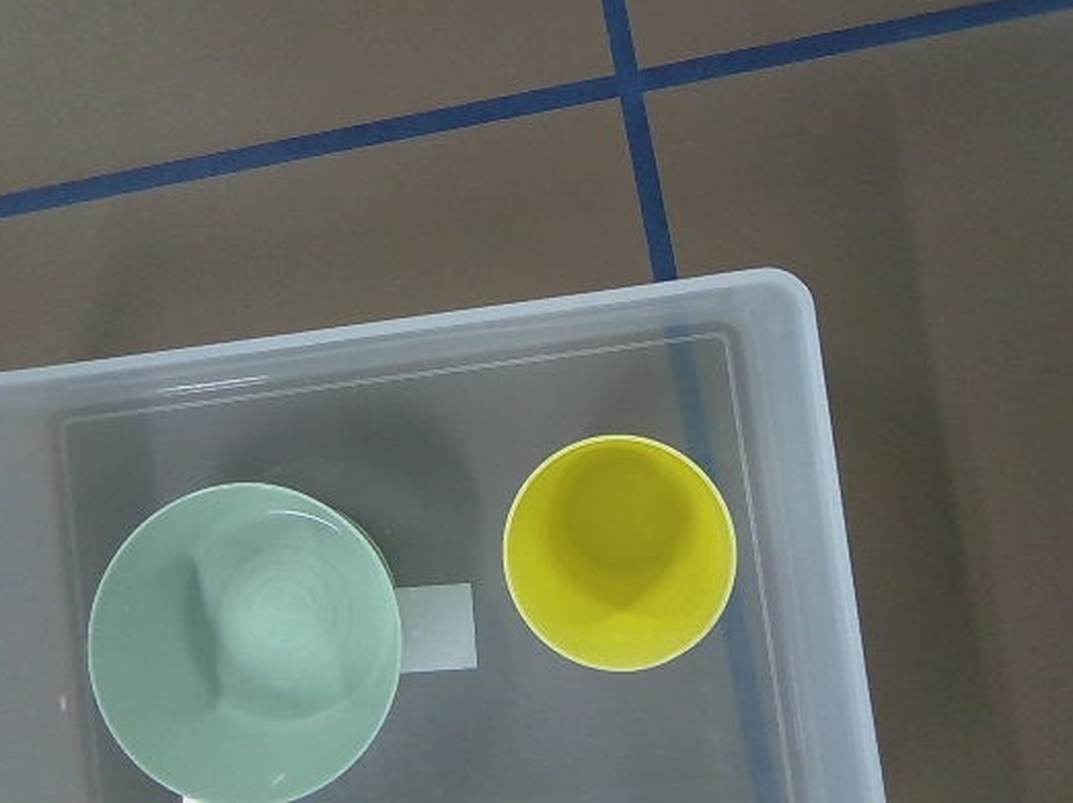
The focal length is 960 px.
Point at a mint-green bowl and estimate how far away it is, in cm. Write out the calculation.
Position in the image: (247, 666)
Endpoints: (89, 642), (401, 642)
Size in pixels = 401 − 89 = 312 px
True size ≈ 11.7 cm
Depth = focal length × true size / size in pixels = 960 × 11.7 / 312 = 36.0 cm
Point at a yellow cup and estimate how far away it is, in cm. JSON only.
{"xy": [621, 551], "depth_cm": 38.7}
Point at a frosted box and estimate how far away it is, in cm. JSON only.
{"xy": [812, 498], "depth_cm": 31.7}
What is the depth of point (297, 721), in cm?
38.3
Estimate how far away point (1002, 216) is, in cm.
39.7
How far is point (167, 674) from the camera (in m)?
0.377
